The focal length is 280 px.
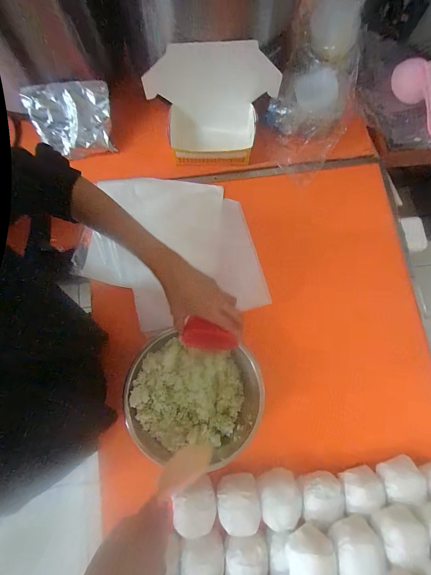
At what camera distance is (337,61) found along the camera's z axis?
1.875ft

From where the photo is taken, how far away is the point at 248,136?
2.137 ft

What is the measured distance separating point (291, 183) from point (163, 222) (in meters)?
0.303

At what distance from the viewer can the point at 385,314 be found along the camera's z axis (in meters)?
0.639

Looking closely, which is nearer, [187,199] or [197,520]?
[197,520]

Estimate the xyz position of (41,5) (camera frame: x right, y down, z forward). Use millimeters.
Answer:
(-316, -514, 504)

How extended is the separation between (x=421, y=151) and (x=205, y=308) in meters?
0.701

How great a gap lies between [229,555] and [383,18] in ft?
3.766

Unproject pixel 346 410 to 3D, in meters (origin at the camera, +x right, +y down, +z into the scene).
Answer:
(0.302, 0.283, 0.639)

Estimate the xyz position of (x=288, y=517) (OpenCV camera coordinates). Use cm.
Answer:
(12.0, 37.9, 45.7)

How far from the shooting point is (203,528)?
0.448 m

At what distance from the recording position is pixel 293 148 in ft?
2.058

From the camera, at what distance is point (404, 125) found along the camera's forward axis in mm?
673

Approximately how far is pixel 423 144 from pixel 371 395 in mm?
610

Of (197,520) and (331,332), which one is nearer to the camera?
(197,520)

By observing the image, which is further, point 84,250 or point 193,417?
point 84,250

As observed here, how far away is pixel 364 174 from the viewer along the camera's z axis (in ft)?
1.906

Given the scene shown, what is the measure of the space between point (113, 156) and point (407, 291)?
730 millimetres

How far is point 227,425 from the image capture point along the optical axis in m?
0.489

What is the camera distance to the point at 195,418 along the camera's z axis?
0.489 meters

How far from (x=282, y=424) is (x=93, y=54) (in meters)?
0.925
